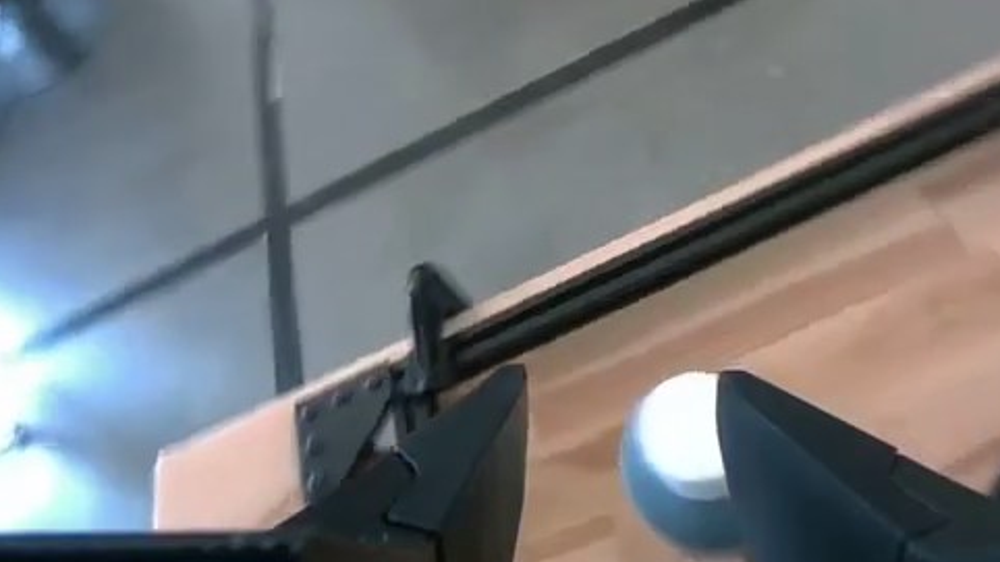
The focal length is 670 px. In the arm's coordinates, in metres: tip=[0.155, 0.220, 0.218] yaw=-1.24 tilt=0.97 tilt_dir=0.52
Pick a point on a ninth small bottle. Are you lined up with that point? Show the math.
Ninth small bottle: pixel (691, 463)
Where the gripper would land, going straight down: (702, 555)
Offset right in the image ≈ 0.002 m
Offset up in the image ≈ 0.021 m
Image right, in the arm's axes = (cos(yaw), sin(yaw)) = (cos(-1.24), sin(-1.24)) = (0.325, -0.946)
Image up, in the arm's axes = (-sin(yaw), cos(yaw)) = (0.946, 0.325)
Move = offset right × image right + offset up × image up = 0.002 × (0.325, -0.946) + 0.021 × (0.946, 0.325) = (0.021, 0.005) m
Goal = tip + move = (0.155, 0.220) + (0.021, 0.005) = (0.176, 0.225) m
Length of the move = √(0.021² + 0.005²) = 0.022 m
Lined up (within 0.02 m)? 0.022 ≥ 0.02, so no
